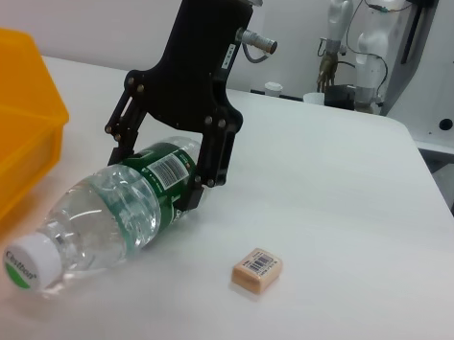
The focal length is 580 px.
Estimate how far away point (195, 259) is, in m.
0.411
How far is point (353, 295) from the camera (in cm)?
39.9
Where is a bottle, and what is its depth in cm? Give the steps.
Position in the image: (117, 217)
Edges: (83, 178), (131, 255)
Apparent span = sqrt((131 - 83)^2 + (255 - 178)^2) = 91 px
Actual span: about 5.9 cm
Depth = focal length * actual span / apparent span = 580 * 5.9 / 91 = 37.6 cm
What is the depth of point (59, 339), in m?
0.326
